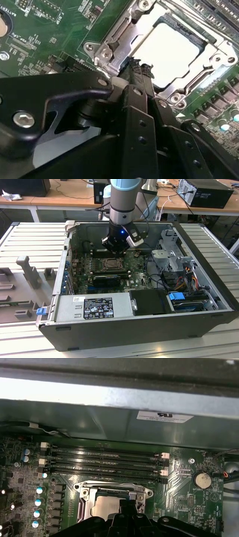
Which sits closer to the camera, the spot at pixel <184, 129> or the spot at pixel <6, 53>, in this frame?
the spot at pixel <184, 129>
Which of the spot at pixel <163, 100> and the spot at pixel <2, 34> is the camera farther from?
the spot at pixel <2, 34>
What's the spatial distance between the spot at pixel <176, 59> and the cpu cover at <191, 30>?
23 mm
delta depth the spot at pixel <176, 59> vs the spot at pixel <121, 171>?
107 mm
